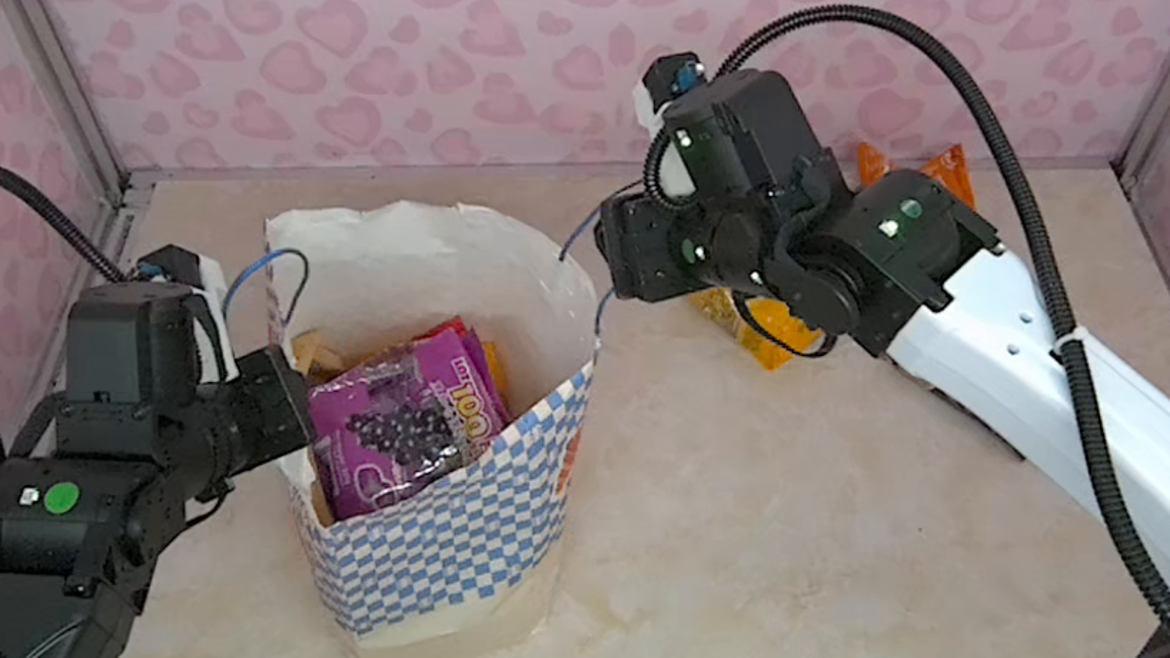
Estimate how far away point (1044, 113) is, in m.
1.211
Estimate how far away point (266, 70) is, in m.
1.148
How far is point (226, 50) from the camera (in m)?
1.130
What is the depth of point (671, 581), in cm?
92.3
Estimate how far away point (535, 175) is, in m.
1.231
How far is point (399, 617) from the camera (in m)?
0.784
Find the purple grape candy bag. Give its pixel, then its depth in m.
(378, 431), 0.796 m
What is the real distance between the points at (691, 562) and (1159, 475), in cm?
52.5
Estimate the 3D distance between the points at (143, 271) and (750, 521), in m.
0.572
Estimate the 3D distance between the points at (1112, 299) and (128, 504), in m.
1.010
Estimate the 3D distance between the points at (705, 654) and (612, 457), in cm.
19.8
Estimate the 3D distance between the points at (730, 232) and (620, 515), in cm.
44.4
